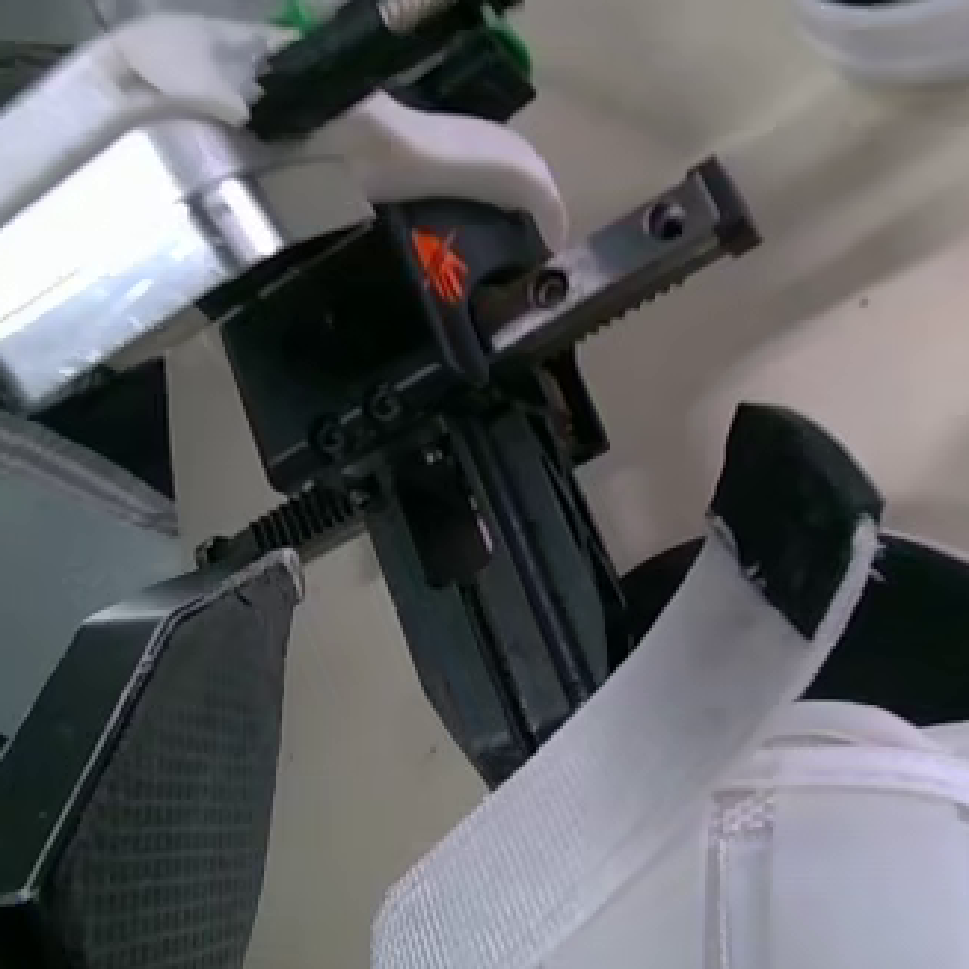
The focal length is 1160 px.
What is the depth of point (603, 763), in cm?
13.6
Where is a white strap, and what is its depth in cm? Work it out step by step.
Location: (600, 801)
Edge pixels: (552, 744), (664, 846)
Size in pixels = √((664 - 552)² + (846 - 744)²) = 151 px
True size ≈ 1.8 cm
Depth = focal length × true size / size in pixels = 1160 × 1.8 / 151 = 13.8 cm
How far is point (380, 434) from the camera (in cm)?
17.2
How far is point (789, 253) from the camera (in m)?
0.236
